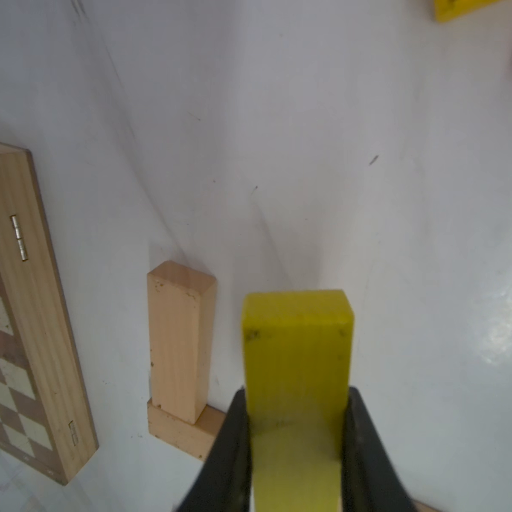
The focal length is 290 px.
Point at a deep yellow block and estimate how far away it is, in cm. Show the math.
Pixel: (298, 326)
Opposite edges: (246, 401), (347, 401)
Size in pixels = 347 − 246 = 101 px
Actual size ≈ 2.8 cm
Depth = focal length × actual size / size in pixels = 290 × 2.8 / 101 = 8.0 cm
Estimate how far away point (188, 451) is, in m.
0.178
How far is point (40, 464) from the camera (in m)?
0.224
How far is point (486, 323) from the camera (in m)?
0.110
